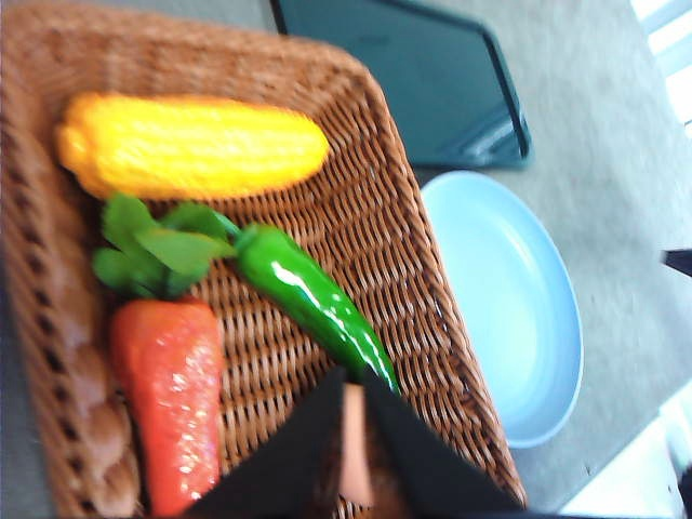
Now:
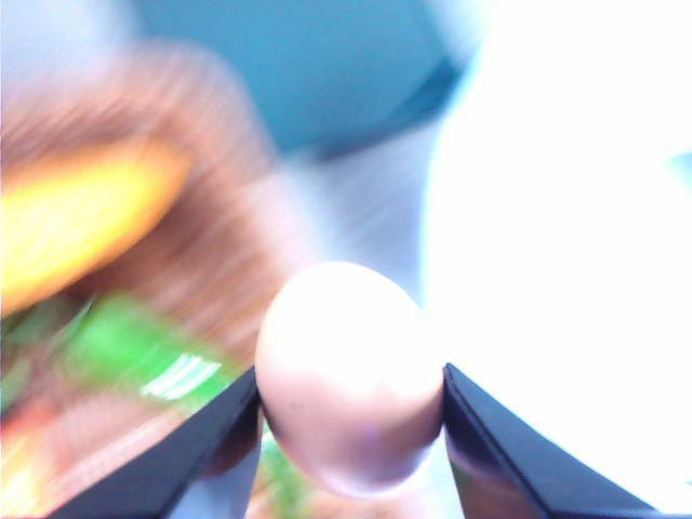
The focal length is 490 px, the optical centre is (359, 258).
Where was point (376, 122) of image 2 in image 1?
[475, 153]
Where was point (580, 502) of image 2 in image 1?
on the gripper
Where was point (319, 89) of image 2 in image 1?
[438, 111]
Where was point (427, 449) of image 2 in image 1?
moved
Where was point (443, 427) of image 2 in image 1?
on the gripper
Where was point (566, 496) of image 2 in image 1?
on the gripper
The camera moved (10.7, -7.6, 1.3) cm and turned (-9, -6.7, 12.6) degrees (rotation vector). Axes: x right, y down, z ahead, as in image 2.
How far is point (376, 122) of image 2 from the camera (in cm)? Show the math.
In image 1: (475, 153)
Lens distortion: small
Without the rotation = (475, 153) rotated by (9, 6.7, -12.6) degrees = (508, 32)
Disparity in x = 508 - 376 = 132 px
Pixels from centre = 508 - 359 = 149 px
Depth = (focal length * move right - pixels from centre * move ahead) / disparity = (490 * 10.7 - 149 * 1.3) / 132 = (5243 - 193.7) / 132 = 5049.3 / 132 = 38.3 cm
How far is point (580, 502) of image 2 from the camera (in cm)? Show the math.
In image 1: it moves with the camera, so can't triangulate
Depth ≈ 7.0 cm
